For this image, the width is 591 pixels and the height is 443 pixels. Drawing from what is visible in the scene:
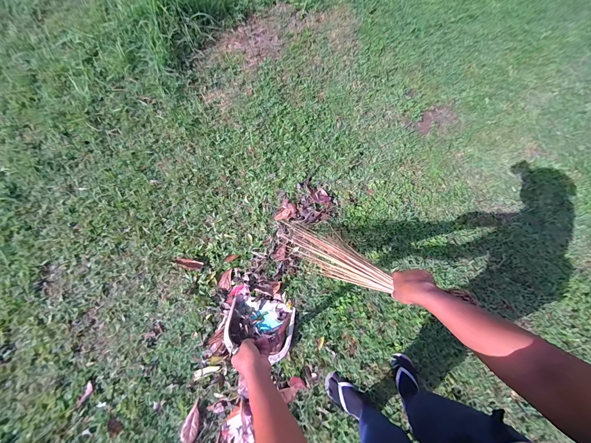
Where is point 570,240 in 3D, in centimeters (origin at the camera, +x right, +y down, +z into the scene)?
(128.7, 9.1, 119.9)

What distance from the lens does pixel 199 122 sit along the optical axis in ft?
4.82

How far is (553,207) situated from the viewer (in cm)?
128.6

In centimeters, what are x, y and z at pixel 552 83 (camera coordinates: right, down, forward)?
(149.3, -80.3, 148.9)

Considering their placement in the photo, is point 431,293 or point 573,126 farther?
point 573,126

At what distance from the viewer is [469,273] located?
1.18m

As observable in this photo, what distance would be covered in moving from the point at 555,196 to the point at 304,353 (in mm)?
1470

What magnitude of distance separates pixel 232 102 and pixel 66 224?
1080 mm

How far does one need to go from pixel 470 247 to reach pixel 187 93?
68.56 inches

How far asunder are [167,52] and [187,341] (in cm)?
156.2

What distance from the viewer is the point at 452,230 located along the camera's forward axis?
1.25 metres

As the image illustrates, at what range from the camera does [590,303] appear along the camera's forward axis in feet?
3.64

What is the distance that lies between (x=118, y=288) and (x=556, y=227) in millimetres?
2088

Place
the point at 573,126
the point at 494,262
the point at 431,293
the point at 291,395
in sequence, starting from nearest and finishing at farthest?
the point at 431,293, the point at 291,395, the point at 494,262, the point at 573,126

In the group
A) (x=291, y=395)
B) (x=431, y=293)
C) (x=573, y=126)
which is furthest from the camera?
(x=573, y=126)

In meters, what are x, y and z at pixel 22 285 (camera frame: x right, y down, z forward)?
(-1.240, 0.289, 1.164)

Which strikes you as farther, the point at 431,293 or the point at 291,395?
the point at 291,395

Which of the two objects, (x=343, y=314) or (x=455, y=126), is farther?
(x=455, y=126)

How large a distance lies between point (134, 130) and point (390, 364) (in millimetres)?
1734

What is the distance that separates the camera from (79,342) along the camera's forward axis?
3.578ft

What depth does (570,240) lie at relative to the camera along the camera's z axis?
3.934 feet

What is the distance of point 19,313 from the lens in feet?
3.68

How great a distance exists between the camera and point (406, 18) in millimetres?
1747
